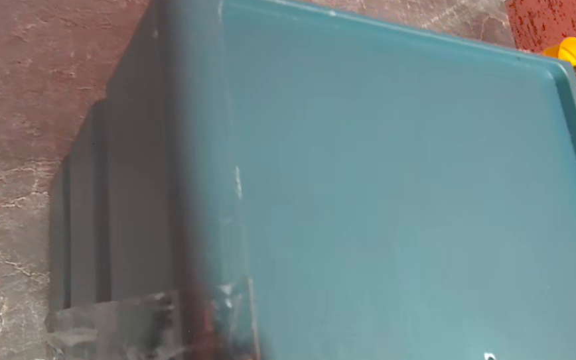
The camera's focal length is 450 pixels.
[INFO] depth of the surface at column 518, row 150: 18.4cm
[INFO] farthest of the surface at column 514, row 313 and the surface at column 34, row 5: the surface at column 34, row 5
[INFO] camera depth of the surface at column 357, row 237: 12.7cm
[INFO] estimated depth of the surface at column 356, row 82: 14.1cm
[INFO] the surface at column 470, row 227 depth: 15.7cm
[INFO] the surface at column 47, row 333 camera range: 26.1cm
